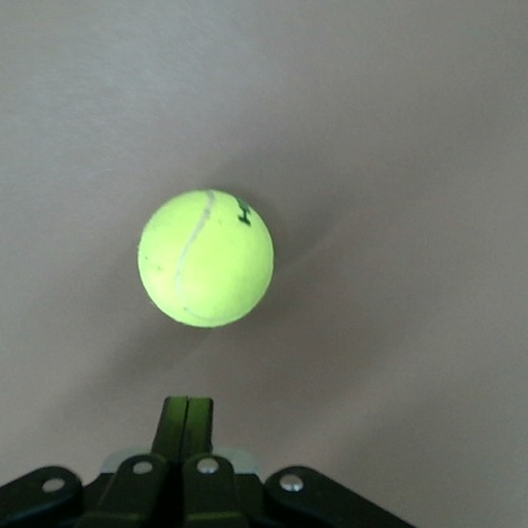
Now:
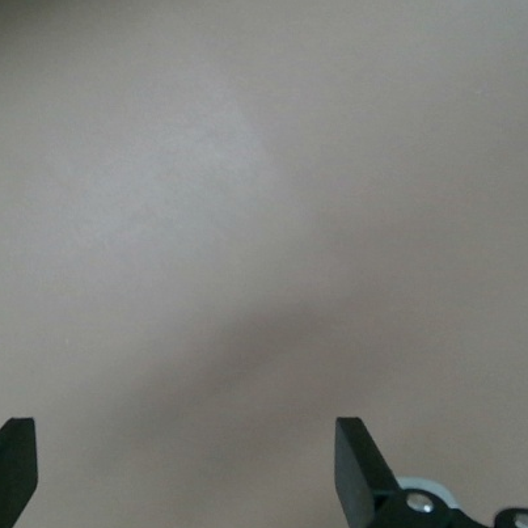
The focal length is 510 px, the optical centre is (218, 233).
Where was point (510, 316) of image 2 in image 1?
out of view
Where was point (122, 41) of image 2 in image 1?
out of view
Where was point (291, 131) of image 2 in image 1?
out of view
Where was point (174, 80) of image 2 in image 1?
out of view
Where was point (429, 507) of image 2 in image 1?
on the gripper
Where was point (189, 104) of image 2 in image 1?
out of view
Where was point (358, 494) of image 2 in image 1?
on the gripper
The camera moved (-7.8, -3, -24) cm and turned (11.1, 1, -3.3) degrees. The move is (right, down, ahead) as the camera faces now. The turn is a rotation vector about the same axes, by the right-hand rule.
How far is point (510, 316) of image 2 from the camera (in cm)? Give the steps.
Same point in image 1: out of view, so can't triangulate
Estimated depth: about 45.7 cm
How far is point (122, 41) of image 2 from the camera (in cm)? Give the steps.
Same point in image 1: out of view, so can't triangulate
Estimated depth: about 44.5 cm
